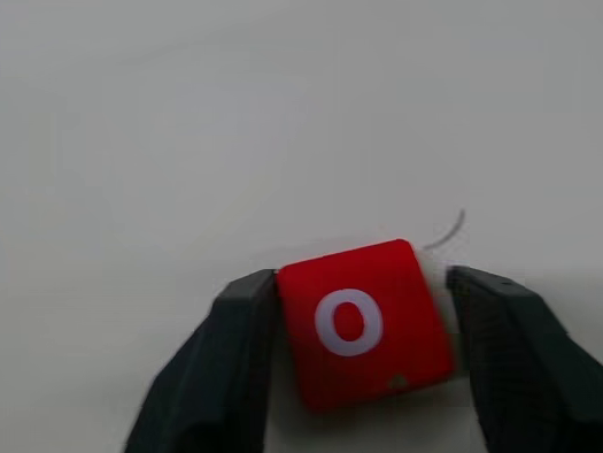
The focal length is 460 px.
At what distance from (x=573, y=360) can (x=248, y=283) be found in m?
0.060

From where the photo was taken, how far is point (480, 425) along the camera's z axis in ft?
0.277

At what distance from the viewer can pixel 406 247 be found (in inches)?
4.08

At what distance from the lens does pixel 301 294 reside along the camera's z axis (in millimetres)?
98

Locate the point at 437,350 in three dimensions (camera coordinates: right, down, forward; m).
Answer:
(0.028, 0.026, 0.092)

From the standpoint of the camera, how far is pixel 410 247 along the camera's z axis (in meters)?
0.104

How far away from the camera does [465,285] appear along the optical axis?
0.307ft

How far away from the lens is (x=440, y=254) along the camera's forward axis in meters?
0.110

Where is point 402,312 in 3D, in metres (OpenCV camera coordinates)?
(0.022, 0.018, 0.096)

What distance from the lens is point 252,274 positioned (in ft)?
0.335

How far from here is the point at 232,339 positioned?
2.76 inches

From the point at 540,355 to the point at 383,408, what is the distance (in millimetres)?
41

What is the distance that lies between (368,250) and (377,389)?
1.19 inches

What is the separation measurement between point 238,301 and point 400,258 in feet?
0.132

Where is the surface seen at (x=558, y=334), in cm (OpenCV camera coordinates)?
(4.0, 1.7, 6.8)

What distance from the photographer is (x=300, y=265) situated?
0.102 m

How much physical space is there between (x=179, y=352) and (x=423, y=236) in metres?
0.067
